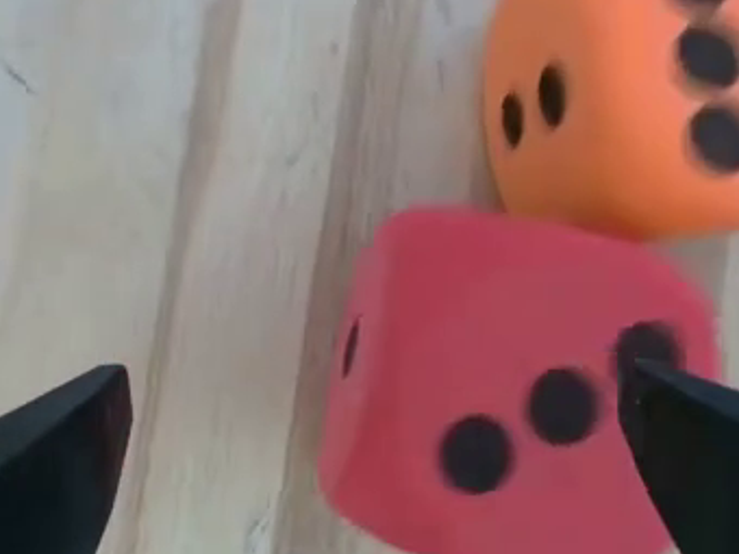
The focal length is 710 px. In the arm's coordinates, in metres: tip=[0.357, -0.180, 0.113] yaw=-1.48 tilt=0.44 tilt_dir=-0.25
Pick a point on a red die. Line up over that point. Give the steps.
Red die: at (511, 398)
Spot straight below the gripper: (286, 346)
Offset right in the picture ≈ 0.039 m
Offset up in the picture ≈ -0.008 m
Picture right, in the arm's axes = (cos(yaw), sin(yaw)) = (cos(-1.48), sin(-1.48)) = (0.091, -0.996)
Picture up, in the arm's axes = (-sin(yaw), cos(yaw)) = (0.996, 0.091)
Move = offset right × picture right + offset up × picture up = 0.039 × (0.091, -0.996) + (-0.008) × (0.996, 0.091) = (-0.004, -0.040) m
Goal = tip + move = (0.357, -0.180) + (-0.004, -0.040) = (0.353, -0.220) m
Length of the move = √((-0.004)² + (-0.040)²) = 0.040 m
Already lined up (within 0.02 m)? 0.040 ≥ 0.02, so no
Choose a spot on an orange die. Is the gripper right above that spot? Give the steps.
Orange die: at (696, 64)
Spot straight below the gripper: (286, 346)
Offset right in the picture ≈ 0.086 m
Offset up in the picture ≈ 0.067 m
Picture right, in the arm's axes = (cos(yaw), sin(yaw)) = (cos(-1.48), sin(-1.48)) = (0.091, -0.996)
Picture up, in the arm's axes = (-sin(yaw), cos(yaw)) = (0.996, 0.091)
Move = offset right × picture right + offset up × picture up = 0.086 × (0.091, -0.996) + 0.067 × (0.996, 0.091) = (0.075, -0.080) m
Goal = tip + move = (0.357, -0.180) + (0.075, -0.080) = (0.432, -0.260) m
Length of the move = √(0.075² + (-0.080)²) = 0.110 m
Lined up (within 0.02 m)? 0.110 ≥ 0.02, so no
